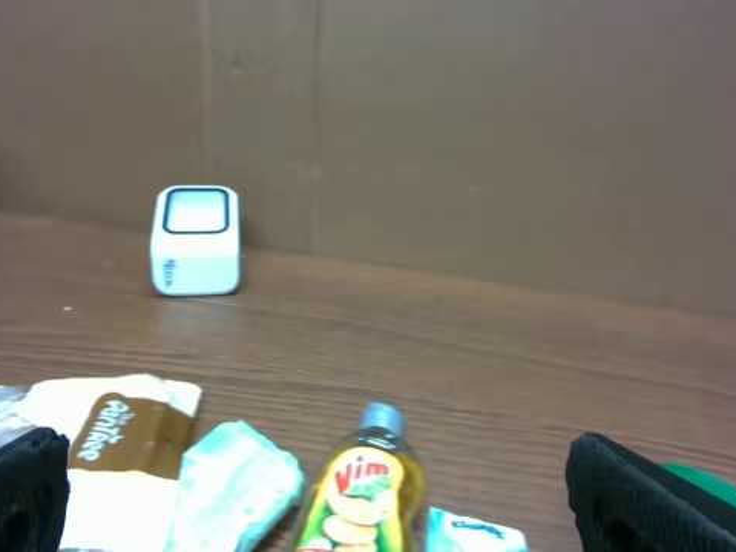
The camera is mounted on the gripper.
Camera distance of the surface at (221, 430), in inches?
12.3 inches
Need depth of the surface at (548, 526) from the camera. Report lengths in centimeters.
30.8 centimeters
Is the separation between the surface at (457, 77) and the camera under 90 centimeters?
yes
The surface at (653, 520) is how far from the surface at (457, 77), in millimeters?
532 millimeters
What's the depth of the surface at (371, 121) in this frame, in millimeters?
575 millimeters
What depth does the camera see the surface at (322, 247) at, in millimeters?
649 millimeters
